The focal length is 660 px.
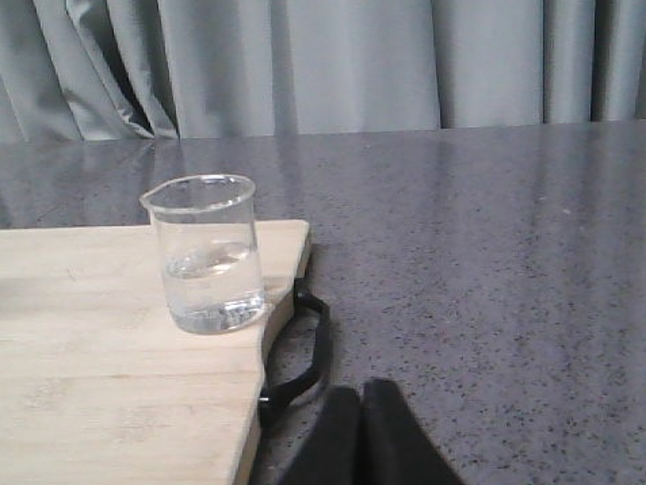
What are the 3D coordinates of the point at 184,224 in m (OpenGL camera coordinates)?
(-0.058, 0.008, -0.283)

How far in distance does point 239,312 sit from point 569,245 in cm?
21.8

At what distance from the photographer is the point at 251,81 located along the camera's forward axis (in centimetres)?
75.2

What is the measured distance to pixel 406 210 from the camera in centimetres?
48.7

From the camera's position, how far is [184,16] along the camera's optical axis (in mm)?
706

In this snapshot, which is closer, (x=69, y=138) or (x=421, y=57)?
(x=421, y=57)

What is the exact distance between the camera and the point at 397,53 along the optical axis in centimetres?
70.1

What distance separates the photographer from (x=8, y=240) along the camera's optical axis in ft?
1.417

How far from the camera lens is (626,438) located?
0.240 meters

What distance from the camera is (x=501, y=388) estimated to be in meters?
0.274

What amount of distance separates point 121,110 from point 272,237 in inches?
16.59

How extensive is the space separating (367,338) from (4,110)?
619 millimetres

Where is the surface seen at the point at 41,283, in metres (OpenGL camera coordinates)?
(-0.151, -0.022, -0.369)

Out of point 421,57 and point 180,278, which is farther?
point 421,57

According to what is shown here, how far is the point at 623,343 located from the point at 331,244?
0.649ft

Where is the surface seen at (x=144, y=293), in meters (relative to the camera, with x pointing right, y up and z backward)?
(-0.091, -0.026, -0.348)

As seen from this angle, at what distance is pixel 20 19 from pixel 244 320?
0.581 meters

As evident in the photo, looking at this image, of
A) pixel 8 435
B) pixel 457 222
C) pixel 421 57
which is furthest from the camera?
pixel 421 57

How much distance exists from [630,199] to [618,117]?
27.0 cm

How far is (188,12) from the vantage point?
70.7 centimetres

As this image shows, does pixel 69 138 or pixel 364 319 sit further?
pixel 69 138

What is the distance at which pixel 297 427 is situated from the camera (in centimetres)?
26.3

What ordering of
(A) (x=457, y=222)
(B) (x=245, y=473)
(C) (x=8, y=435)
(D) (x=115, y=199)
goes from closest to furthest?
(B) (x=245, y=473) < (C) (x=8, y=435) < (A) (x=457, y=222) < (D) (x=115, y=199)
